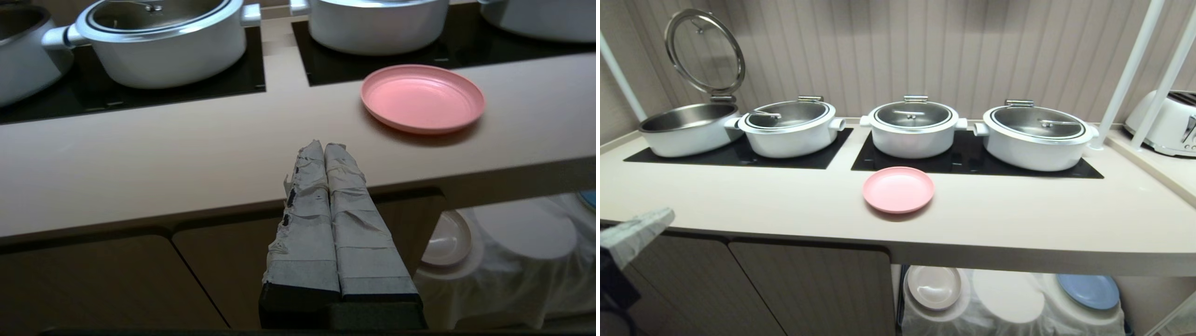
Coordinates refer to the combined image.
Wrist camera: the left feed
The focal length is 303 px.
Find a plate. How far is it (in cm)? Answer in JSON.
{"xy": [422, 97], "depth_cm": 54.0}
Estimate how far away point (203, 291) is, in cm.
54.7
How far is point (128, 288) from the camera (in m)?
0.510
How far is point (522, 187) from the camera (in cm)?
45.9
